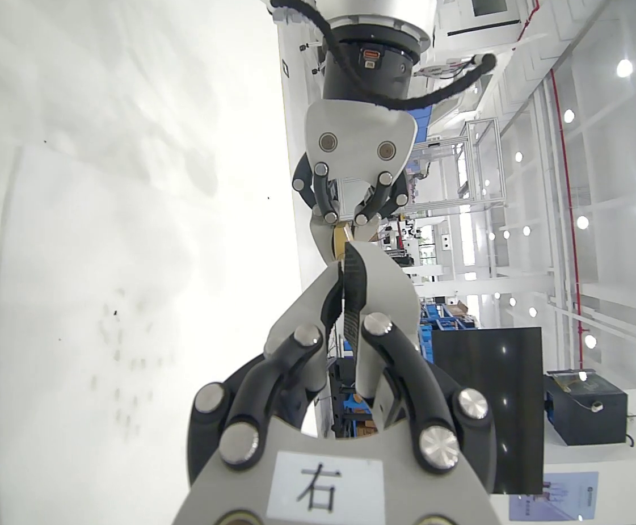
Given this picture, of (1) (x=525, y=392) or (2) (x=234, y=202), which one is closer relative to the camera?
(2) (x=234, y=202)

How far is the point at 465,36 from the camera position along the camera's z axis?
4839 millimetres

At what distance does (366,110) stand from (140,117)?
0.716 feet

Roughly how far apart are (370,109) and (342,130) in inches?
0.83

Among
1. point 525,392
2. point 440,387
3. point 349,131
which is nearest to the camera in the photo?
point 440,387

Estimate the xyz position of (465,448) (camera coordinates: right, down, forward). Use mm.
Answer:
(34, 43, 60)

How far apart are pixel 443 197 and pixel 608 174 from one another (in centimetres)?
268.5

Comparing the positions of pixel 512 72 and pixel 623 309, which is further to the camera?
pixel 512 72

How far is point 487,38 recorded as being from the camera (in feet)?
15.559

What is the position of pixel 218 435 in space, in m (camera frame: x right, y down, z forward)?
(-0.024, 0.042, 0.065)

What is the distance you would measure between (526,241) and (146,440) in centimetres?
667.5

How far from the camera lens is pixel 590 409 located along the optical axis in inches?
75.97

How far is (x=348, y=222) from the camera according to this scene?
0.203 meters

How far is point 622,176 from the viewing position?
3.266m

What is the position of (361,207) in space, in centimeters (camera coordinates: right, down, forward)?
(3.3, -4.0, 19.9)

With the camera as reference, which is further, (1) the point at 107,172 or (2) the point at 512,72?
(2) the point at 512,72

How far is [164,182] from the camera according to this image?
0.272 metres

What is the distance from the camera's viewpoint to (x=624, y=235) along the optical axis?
326.4 centimetres

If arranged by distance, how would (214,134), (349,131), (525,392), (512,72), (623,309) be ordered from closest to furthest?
1. (349,131)
2. (214,134)
3. (525,392)
4. (623,309)
5. (512,72)

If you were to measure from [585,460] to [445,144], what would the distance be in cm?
316.9

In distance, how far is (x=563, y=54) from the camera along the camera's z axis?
4.079 metres

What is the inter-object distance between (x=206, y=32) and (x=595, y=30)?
597.8 centimetres

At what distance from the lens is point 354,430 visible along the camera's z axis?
8.362 ft
